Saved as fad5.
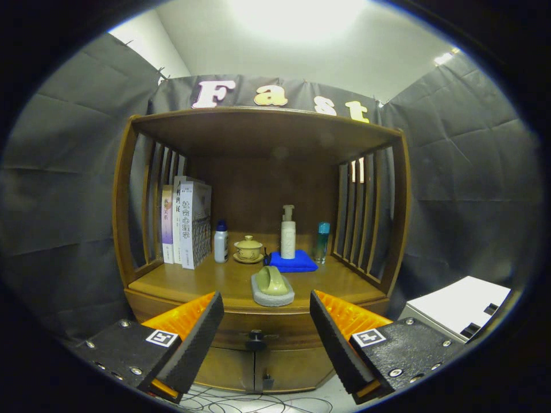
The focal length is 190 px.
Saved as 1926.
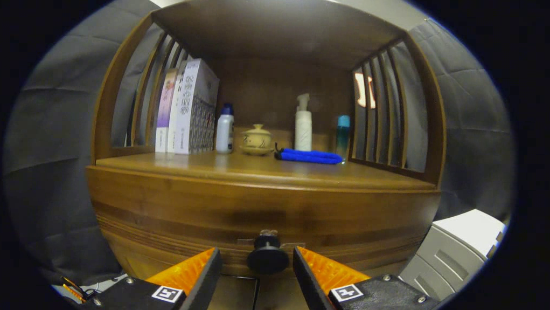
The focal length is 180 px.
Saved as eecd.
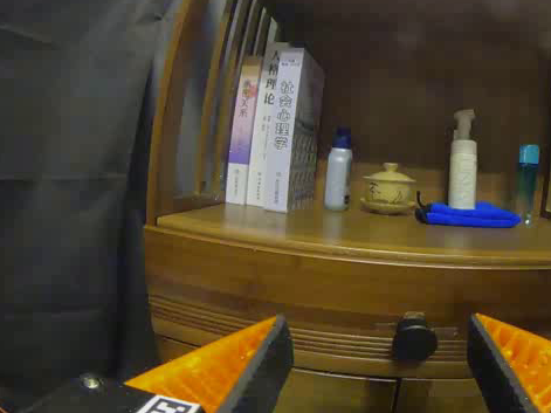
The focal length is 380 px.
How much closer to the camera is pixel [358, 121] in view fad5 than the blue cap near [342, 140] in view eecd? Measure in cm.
26.0 centimetres

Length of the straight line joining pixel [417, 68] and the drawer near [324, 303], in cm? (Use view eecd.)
51.7 centimetres

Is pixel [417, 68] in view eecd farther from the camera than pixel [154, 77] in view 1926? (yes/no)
Yes

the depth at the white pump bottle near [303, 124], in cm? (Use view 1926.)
44.7 centimetres

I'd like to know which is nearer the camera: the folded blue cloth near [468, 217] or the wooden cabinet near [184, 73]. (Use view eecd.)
The wooden cabinet

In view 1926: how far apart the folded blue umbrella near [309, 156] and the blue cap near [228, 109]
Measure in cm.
22.3 centimetres

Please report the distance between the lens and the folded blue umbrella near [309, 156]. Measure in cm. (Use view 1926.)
36.4 centimetres

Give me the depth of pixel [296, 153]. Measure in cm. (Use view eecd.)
52.3 centimetres

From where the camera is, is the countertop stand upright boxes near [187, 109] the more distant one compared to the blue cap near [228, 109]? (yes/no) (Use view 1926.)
No

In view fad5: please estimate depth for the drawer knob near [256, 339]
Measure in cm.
24.3 centimetres

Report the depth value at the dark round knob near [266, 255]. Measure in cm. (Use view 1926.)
12.0 centimetres

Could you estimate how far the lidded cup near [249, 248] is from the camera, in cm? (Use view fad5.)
49.3 centimetres

